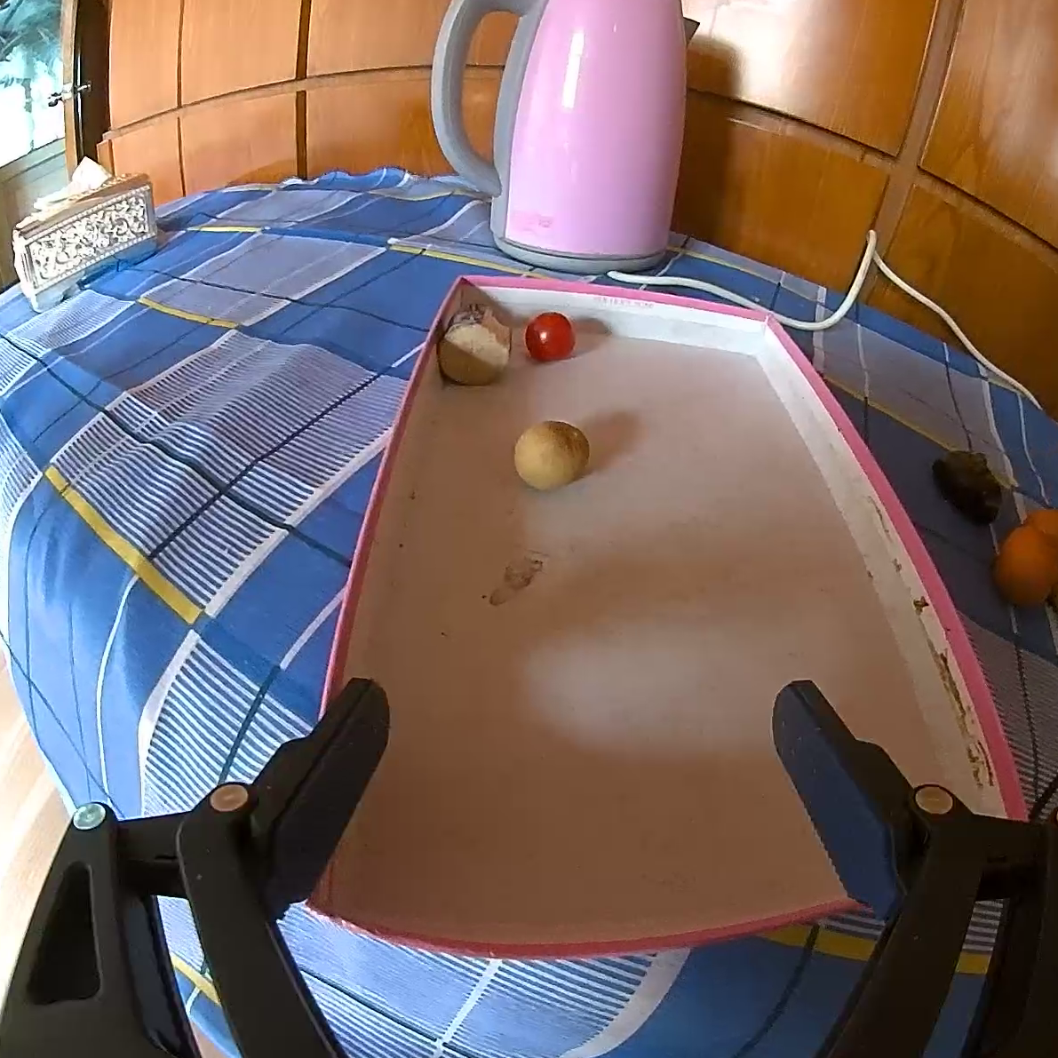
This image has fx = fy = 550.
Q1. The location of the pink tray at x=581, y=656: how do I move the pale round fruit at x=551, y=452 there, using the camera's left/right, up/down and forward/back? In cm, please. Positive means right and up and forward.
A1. (1.0, -6.4, -3.0)

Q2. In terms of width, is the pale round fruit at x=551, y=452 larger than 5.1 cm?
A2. no

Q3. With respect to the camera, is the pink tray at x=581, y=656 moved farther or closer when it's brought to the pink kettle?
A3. farther

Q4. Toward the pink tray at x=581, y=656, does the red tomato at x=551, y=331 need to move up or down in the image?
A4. down

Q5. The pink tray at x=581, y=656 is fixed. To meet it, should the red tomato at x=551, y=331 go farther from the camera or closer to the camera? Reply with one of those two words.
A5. closer

